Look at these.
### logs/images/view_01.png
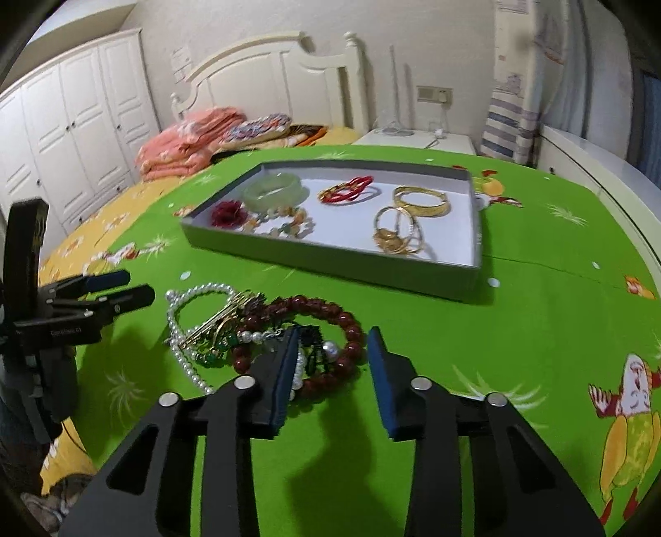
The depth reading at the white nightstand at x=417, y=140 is 944 mm.
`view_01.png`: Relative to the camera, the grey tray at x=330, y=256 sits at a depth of 180 mm.
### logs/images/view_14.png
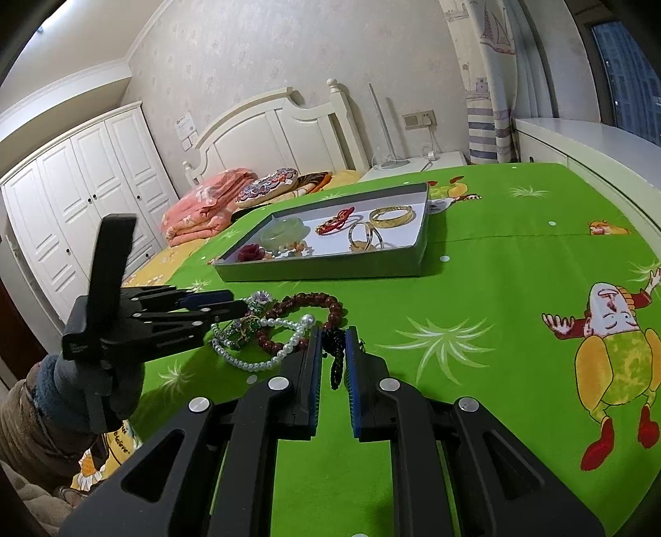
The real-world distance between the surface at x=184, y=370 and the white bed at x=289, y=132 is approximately 1506 mm.
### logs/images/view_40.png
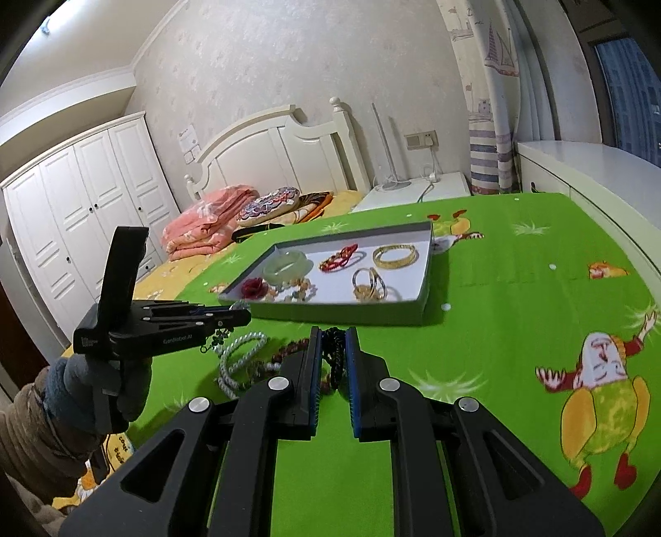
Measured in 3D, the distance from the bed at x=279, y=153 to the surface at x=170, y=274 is 1035 mm.
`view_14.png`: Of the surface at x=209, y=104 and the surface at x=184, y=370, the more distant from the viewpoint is the surface at x=209, y=104.
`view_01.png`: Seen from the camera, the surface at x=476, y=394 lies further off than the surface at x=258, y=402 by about 45 mm.
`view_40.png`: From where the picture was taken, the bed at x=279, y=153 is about 1470 mm away.
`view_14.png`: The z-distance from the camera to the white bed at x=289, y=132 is 1379 mm.
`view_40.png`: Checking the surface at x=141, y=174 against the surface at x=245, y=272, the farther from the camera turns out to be the surface at x=141, y=174.
